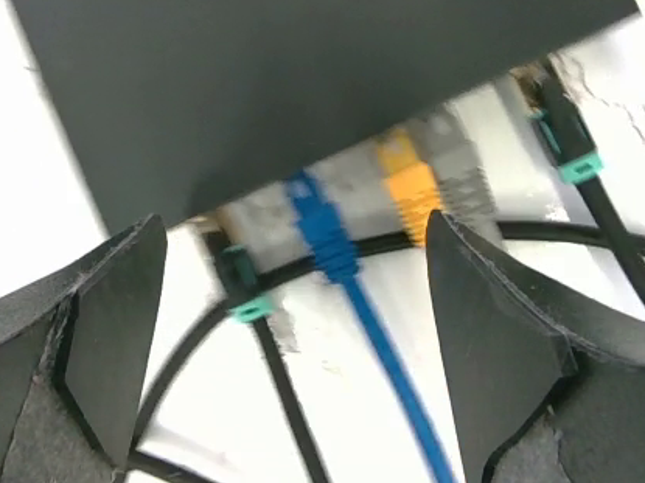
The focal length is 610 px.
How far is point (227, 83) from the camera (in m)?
0.17
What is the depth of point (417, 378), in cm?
19.0
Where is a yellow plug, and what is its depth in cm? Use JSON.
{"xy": [409, 177], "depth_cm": 17.2}
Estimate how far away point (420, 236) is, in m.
0.17
